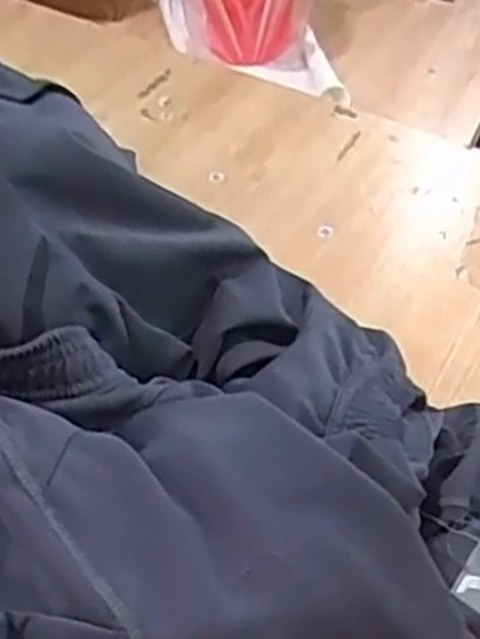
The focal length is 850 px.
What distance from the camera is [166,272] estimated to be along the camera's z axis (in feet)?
1.57

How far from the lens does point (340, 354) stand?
46.9 centimetres

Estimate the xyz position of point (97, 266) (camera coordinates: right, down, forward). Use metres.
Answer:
(-0.073, -0.025, 0.448)

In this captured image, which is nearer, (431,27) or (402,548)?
(402,548)

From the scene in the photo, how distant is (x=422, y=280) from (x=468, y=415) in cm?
14.3

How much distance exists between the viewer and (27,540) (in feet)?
1.04

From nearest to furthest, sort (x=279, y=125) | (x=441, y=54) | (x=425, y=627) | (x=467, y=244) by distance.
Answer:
(x=425, y=627) → (x=467, y=244) → (x=279, y=125) → (x=441, y=54)

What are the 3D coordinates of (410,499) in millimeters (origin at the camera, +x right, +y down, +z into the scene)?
(80, 85, 390)

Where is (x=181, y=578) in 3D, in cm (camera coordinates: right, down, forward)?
(-2.3, 9.9, 31.5)

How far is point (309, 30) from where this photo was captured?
0.89 meters

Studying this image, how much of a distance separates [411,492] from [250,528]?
96mm

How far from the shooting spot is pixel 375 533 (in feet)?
1.21

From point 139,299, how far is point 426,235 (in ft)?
0.91

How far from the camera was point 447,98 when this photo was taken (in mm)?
839

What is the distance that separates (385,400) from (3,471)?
213 mm

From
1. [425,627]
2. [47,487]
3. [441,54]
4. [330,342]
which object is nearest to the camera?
[47,487]

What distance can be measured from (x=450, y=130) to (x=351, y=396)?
441mm

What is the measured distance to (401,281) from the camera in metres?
0.63

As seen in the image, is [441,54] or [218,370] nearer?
[218,370]

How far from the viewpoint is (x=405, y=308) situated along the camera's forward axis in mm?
613

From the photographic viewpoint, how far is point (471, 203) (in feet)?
2.20

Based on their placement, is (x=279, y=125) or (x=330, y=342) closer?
(x=330, y=342)
